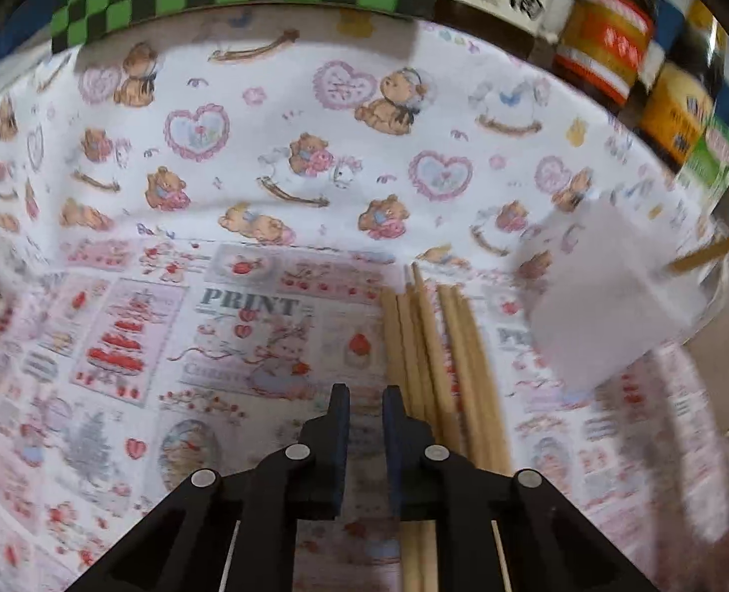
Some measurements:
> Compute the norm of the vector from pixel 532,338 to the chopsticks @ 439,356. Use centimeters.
8.0
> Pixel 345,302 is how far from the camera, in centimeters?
16.8
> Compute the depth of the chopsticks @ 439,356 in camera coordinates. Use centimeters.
15.0
